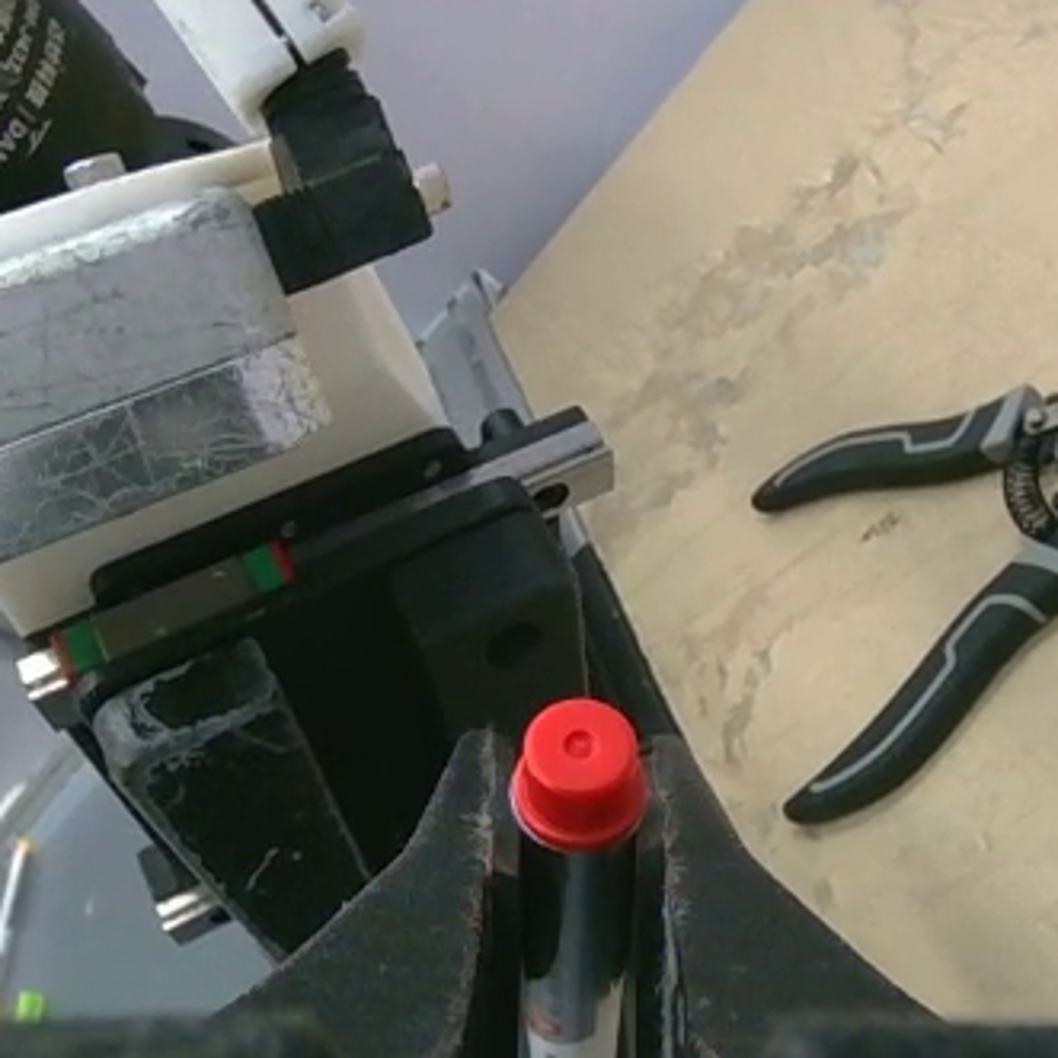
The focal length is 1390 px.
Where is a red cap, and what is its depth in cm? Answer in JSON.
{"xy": [576, 791], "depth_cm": 11.0}
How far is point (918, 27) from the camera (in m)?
0.535
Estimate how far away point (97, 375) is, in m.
0.116
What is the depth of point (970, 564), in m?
0.388
